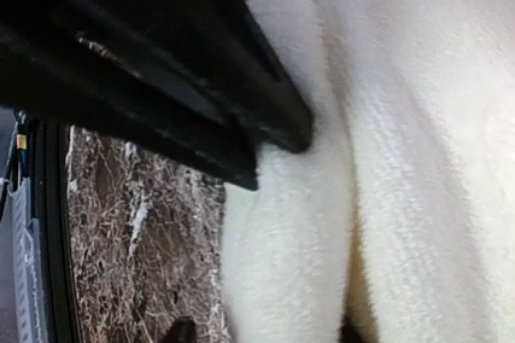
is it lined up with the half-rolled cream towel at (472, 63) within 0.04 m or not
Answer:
nope
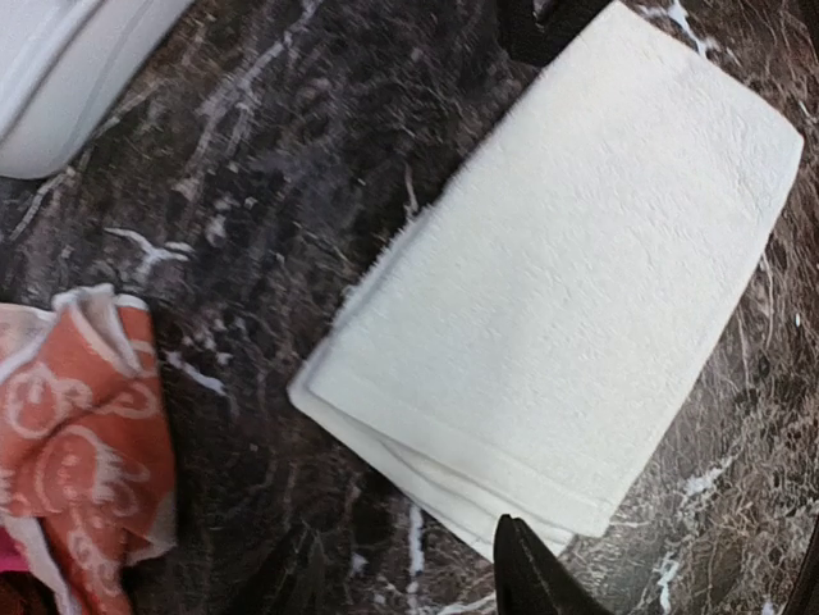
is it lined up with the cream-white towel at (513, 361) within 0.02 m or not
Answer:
nope
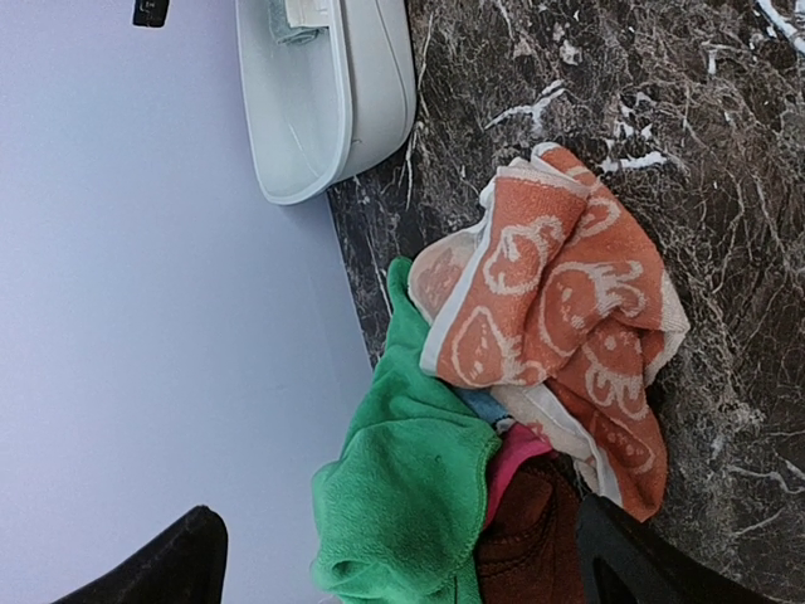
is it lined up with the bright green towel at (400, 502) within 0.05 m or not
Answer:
nope
